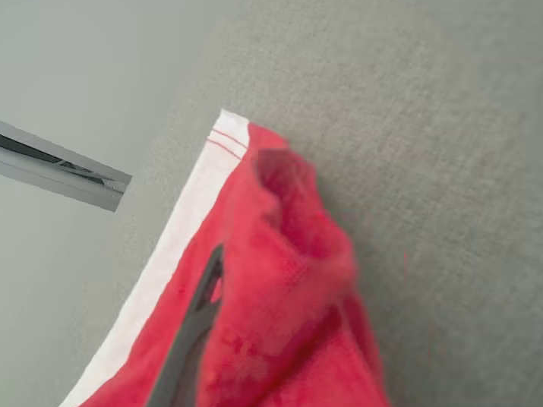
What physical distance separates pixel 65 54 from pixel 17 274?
0.355 meters

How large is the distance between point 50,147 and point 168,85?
0.667 ft

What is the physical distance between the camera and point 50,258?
0.585 meters

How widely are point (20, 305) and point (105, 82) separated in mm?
399

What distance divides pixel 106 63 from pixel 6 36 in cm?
12.7

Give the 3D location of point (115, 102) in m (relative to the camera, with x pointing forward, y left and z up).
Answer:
(0.554, 0.238, 0.155)

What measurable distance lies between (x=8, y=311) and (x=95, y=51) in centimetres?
44.7

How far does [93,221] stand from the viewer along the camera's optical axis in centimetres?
60.4

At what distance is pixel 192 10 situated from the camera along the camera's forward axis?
0.558m

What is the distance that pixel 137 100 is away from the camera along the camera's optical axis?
57.0cm

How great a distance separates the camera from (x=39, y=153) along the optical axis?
53.0 cm

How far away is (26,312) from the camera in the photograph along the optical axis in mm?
593

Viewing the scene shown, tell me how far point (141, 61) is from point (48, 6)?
5.32 inches

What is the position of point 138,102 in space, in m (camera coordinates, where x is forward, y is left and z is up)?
(0.574, 0.209, 0.158)

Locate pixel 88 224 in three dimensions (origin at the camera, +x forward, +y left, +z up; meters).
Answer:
(0.601, 0.309, -0.035)

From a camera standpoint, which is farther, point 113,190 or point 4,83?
point 113,190

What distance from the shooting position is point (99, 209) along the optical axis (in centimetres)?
60.4

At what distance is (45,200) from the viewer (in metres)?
0.551

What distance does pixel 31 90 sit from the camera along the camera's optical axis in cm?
49.0
